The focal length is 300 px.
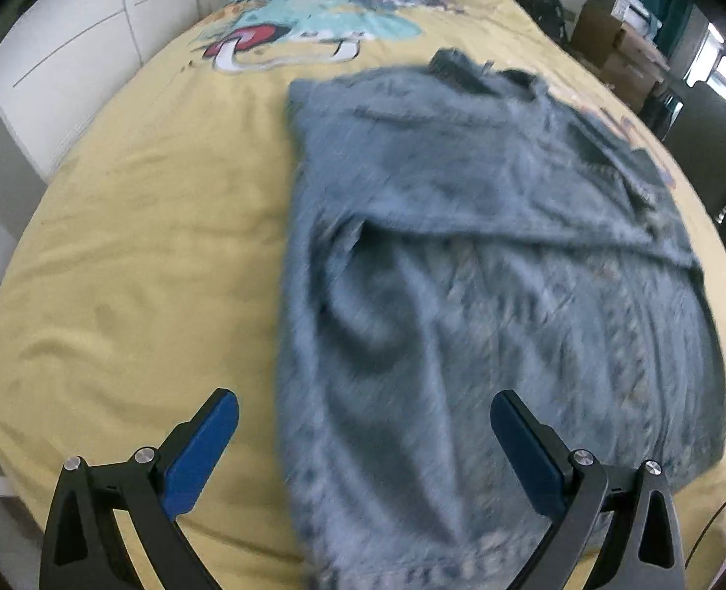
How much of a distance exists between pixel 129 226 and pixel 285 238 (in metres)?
0.158

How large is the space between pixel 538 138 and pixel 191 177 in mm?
353

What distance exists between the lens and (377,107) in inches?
10.40

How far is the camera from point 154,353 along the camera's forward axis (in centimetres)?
16.8

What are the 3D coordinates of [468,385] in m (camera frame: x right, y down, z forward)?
(0.062, 0.053, 0.164)

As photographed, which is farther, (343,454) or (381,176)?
(381,176)

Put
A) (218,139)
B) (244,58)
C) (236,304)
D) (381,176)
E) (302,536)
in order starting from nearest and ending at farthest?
(302,536) → (236,304) → (381,176) → (218,139) → (244,58)

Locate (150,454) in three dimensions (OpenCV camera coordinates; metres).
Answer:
(-0.059, 0.043, 0.059)

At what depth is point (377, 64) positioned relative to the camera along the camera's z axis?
1.080 ft

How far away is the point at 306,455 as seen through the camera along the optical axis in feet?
0.465

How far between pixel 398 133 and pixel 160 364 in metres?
0.271

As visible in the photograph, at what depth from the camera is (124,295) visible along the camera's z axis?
0.182m

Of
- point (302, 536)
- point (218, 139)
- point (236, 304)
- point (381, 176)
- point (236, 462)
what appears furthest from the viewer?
point (218, 139)

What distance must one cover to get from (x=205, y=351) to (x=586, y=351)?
0.266m

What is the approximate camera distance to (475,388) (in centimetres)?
16.4

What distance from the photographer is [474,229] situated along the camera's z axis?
8.11 inches

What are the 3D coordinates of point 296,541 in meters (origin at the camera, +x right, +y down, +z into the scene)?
(-0.039, 0.145, 0.129)

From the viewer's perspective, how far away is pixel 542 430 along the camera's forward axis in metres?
0.072

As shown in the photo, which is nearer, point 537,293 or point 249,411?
point 249,411

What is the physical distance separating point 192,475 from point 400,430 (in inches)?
4.45

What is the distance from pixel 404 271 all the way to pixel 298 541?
179mm

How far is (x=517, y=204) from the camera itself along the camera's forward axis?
0.221m

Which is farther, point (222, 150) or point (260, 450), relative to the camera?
point (222, 150)
